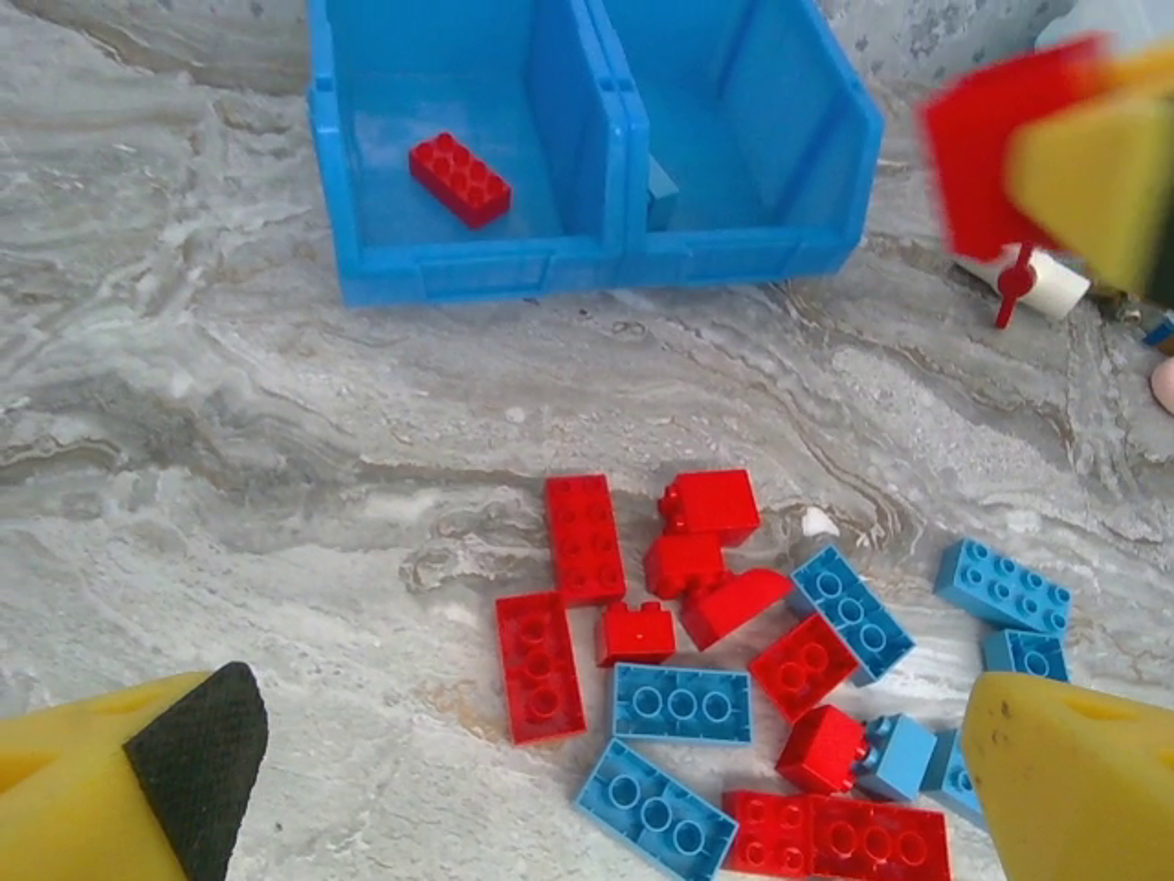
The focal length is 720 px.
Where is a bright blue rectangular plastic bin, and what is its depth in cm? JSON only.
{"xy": [507, 74], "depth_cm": 52.5}
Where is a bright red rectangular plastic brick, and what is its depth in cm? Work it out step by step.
Position in the image: (584, 542)
Endpoints: (576, 476), (593, 602)
Size in pixels = √((593 − 576)² + (602 − 476)²) = 127 px
Physical size ≈ 6.4 cm
Distance = focal length × physical size ÷ size in pixels = 720 × 6.4 ÷ 127 = 36.3 cm
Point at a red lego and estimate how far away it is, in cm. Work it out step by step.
Position in the image: (443, 164)
Endpoints: (418, 144), (500, 215)
Size in pixels = √((500 − 418)² + (215 − 144)²) = 108 px
Physical size ≈ 7.0 cm
Distance = focal length × physical size ÷ size in pixels = 720 × 7.0 ÷ 108 = 46.7 cm
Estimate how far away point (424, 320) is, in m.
0.423
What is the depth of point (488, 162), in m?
0.486
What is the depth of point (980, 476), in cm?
43.7
